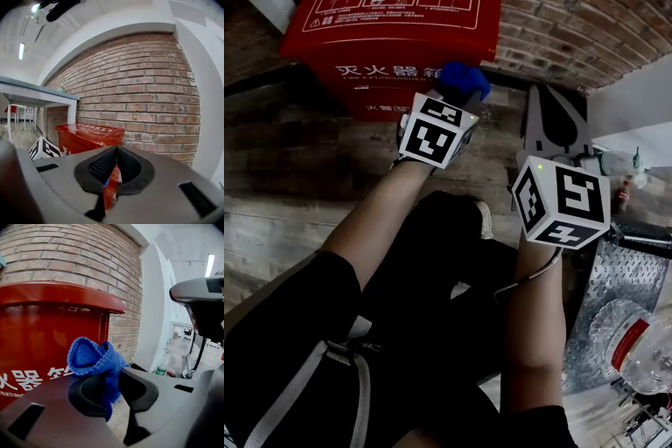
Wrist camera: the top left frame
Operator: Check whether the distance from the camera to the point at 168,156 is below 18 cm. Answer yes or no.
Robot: no
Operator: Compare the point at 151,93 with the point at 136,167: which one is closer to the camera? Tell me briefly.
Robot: The point at 136,167, by the look of it.
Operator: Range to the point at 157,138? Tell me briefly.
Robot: The point at 157,138 sits about 31.2 cm away.
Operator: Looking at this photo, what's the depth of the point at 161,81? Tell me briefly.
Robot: Depth: 32.4 cm.
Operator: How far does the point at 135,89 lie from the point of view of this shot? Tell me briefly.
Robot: Looks like 38.9 cm.
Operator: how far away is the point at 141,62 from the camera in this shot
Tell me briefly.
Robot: That's 38.5 cm.
